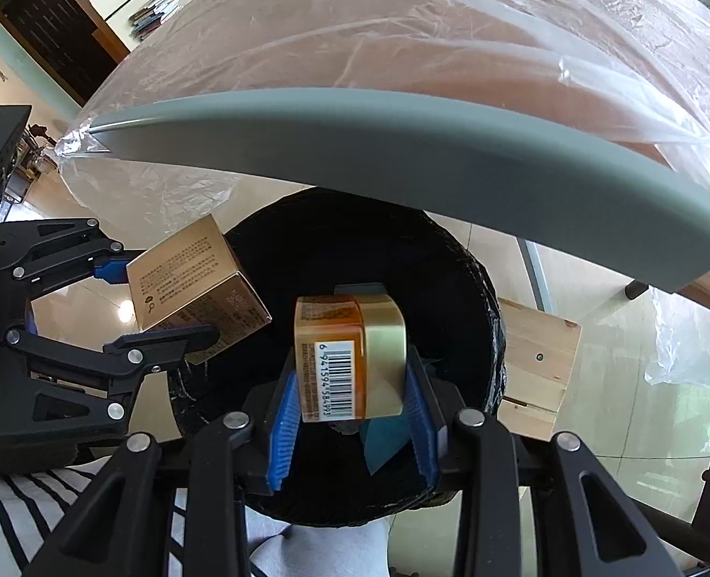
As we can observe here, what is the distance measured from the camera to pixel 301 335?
104mm

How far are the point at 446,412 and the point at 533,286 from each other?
744mm

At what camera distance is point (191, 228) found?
5.95 inches

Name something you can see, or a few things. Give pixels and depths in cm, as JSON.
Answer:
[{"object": "jar", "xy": [351, 347], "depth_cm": 10.5}]

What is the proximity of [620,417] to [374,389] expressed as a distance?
3.070ft

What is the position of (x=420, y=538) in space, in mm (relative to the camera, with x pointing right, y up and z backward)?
(172, -655, -666)

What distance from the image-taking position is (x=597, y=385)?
0.674 meters

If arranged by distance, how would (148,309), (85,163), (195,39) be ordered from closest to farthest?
(148,309) < (195,39) < (85,163)

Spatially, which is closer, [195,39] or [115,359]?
[115,359]

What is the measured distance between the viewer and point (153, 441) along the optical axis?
0.210 ft

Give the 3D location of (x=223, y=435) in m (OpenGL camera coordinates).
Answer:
(-0.032, -0.036, -0.069)

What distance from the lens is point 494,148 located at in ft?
0.200

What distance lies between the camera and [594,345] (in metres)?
0.708

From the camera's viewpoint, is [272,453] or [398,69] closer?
[272,453]

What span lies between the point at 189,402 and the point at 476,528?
0.231 metres

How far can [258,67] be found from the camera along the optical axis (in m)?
0.123

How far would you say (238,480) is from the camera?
0.202ft

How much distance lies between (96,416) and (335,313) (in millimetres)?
102
